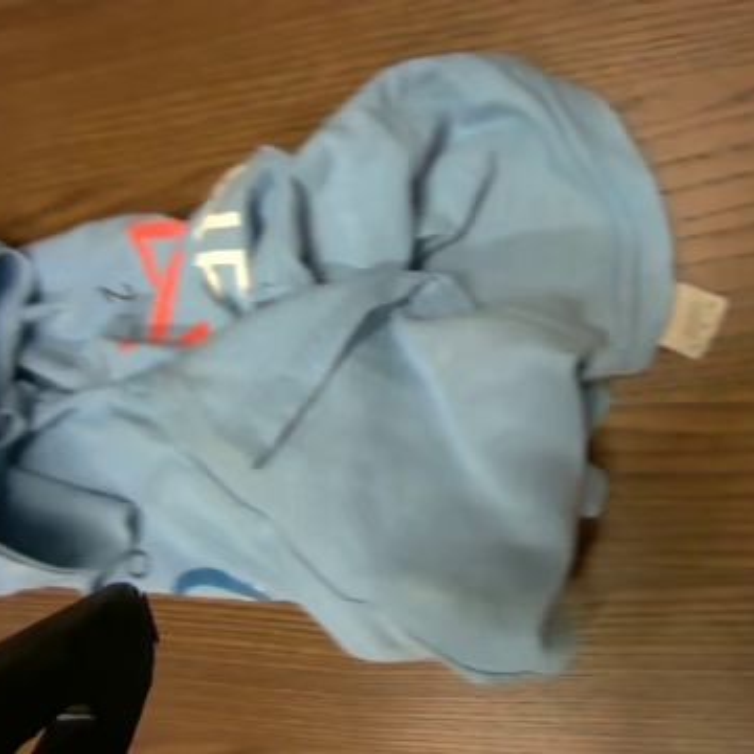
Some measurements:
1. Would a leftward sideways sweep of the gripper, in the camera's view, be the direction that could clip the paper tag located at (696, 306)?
no
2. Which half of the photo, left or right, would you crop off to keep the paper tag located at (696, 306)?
left
